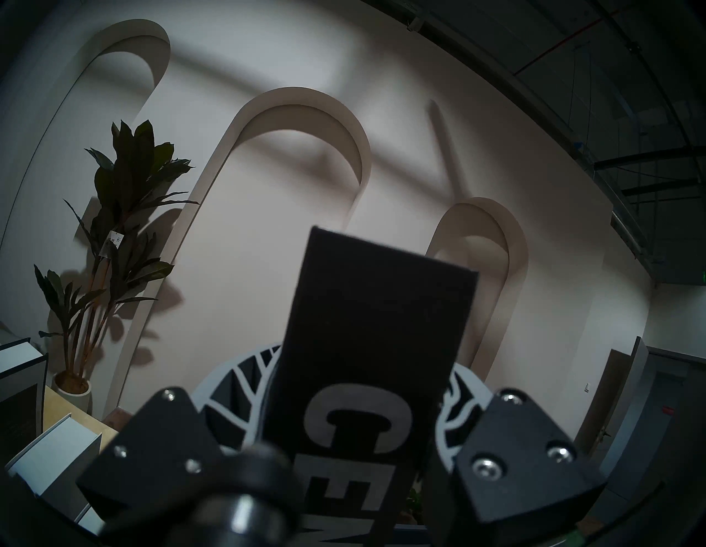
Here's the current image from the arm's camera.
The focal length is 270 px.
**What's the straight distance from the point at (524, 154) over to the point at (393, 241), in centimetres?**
Close to 122.7 centimetres.

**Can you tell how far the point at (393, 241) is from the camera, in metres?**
Around 1.527 metres.

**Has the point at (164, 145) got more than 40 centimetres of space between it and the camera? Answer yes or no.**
Yes.

